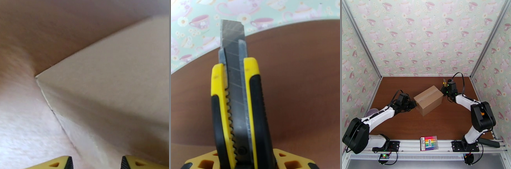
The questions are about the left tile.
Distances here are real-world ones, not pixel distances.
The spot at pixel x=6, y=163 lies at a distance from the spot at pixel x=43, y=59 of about 12 cm.
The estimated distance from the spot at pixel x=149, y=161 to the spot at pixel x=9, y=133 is 13 cm.
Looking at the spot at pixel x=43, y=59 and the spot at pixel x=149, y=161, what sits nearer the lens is the spot at pixel x=149, y=161.
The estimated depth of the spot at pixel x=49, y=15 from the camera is 15 cm.
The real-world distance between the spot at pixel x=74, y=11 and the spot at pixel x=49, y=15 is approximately 3 cm.
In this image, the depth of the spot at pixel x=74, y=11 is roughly 17 cm.
